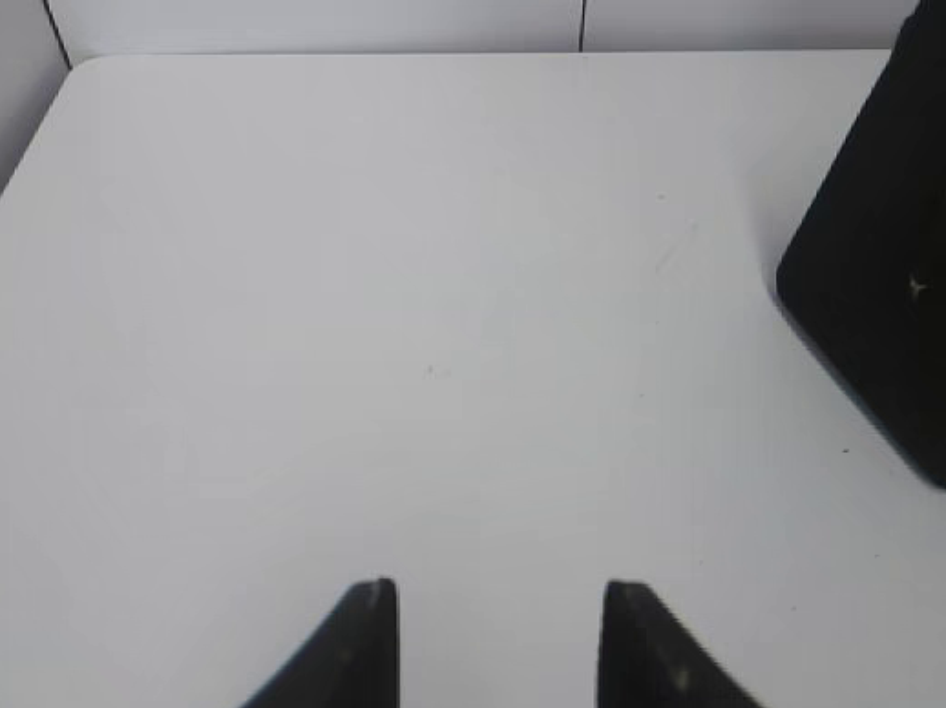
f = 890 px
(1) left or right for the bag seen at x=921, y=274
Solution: right
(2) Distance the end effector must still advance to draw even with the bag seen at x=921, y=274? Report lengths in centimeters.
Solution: 26.3 cm
